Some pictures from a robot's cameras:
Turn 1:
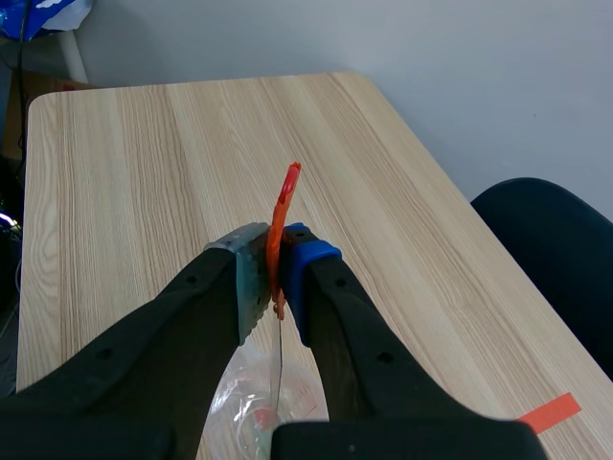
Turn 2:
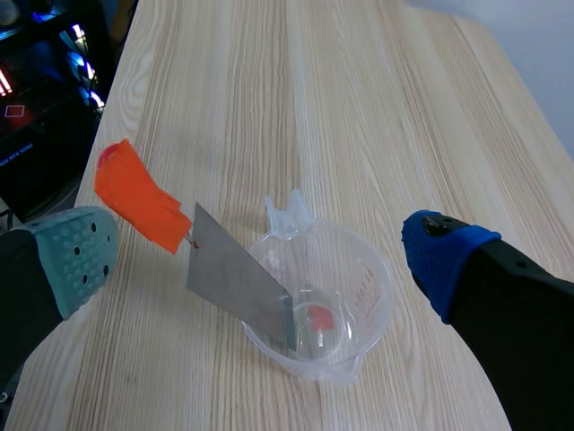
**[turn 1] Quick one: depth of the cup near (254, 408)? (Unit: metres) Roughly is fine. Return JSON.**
{"answer_m": 0.36}

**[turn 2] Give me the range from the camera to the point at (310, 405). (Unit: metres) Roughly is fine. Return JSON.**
{"answer_m": 0.25}

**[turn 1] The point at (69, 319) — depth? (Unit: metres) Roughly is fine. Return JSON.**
{"answer_m": 0.38}

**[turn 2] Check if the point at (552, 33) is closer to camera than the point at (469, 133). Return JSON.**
{"answer": false}

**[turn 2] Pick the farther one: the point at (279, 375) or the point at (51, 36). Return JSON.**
{"answer": "point at (51, 36)"}

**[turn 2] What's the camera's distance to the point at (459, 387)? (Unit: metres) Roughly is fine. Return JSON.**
{"answer_m": 0.28}

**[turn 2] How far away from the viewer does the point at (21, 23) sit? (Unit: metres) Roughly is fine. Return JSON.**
{"answer_m": 0.74}

